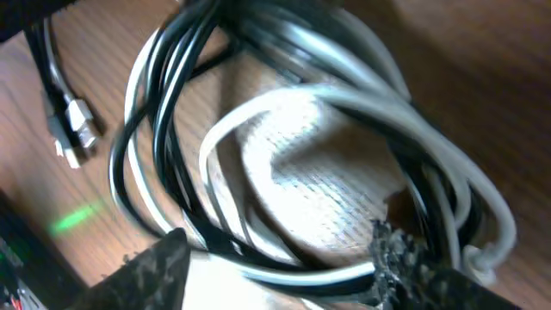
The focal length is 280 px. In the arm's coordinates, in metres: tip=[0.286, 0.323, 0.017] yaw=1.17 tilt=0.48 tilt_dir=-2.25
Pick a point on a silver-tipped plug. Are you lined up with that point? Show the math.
Silver-tipped plug: at (83, 135)
Going straight down, the gripper lands at: (299, 222)
Error right in the image ≈ -0.142 m
Error up in the image ≈ 0.021 m
Image right, in the arm's axes = (cos(yaw), sin(yaw)) = (cos(1.17), sin(1.17)) = (0.390, 0.921)
Image up, in the arm's axes = (-sin(yaw), cos(yaw)) = (-0.921, 0.390)
Move = error right × image right + error up × image up = -0.142 × (0.390, 0.921) + 0.021 × (-0.921, 0.390) = (-0.075, -0.123) m
Goal = tip + move = (0.286, 0.323) + (-0.075, -0.123) = (0.211, 0.200) m
Length of the move = √((-0.075)² + (-0.123)²) = 0.144 m
Lined up (within 0.02 m)? 0.144 ≥ 0.02, so no
